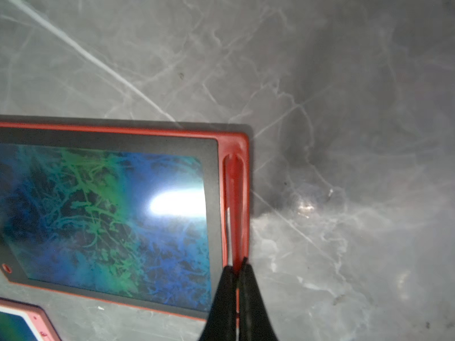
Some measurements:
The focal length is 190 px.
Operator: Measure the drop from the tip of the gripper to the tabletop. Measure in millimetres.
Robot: 28 mm.
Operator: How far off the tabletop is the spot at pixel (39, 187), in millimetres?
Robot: 0 mm.
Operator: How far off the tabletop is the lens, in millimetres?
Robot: 95 mm.
